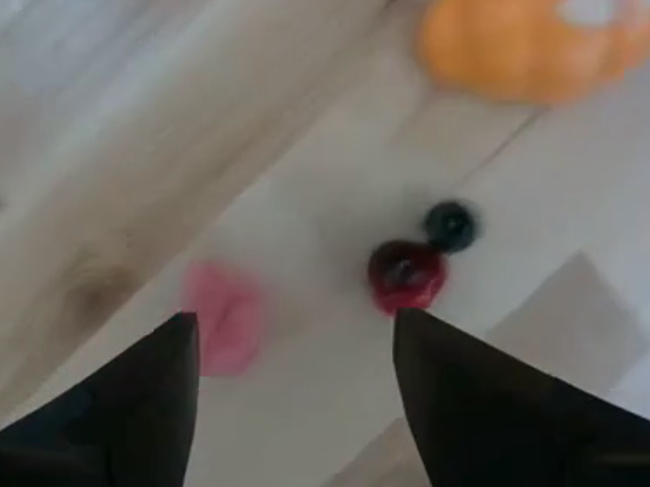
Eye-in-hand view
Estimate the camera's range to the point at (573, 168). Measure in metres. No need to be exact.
around 0.18 metres
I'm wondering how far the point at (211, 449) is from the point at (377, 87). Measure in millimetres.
around 121 millimetres
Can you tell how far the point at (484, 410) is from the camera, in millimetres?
around 76 millimetres
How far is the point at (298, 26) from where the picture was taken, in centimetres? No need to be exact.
around 16 centimetres
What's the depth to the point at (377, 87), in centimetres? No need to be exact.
around 16 centimetres
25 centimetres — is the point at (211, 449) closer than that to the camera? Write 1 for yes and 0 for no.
1
